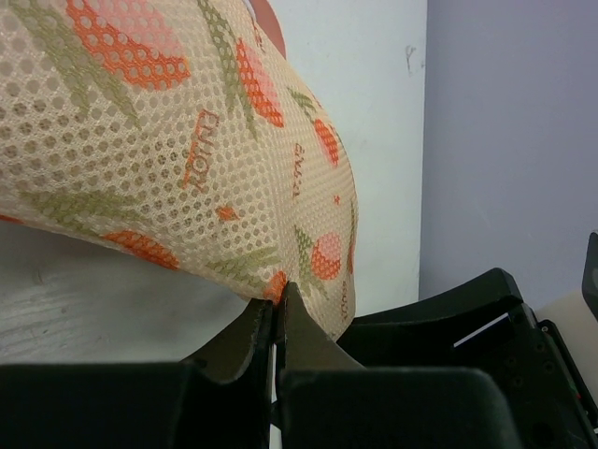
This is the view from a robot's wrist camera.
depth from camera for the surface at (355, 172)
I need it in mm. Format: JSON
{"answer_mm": 401}
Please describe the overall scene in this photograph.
A black gripper in the foreground has its fingers at the edge of a cream, dimpled cloth-like item decorated with orange and pink shapes, green leaves and the word "ENJOY". The item is above a white surface, and a pinkish-brown object with a curved edge is partly hidden behind it. A plain grey area is visible beyond the white surface on the right.
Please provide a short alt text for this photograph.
A black gripper holds a cream, textured cloth-like item printed with orange and green motifs above a white surface.
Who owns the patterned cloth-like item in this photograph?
The photograph does not show who owns the patterned item, so this cannot be determined.
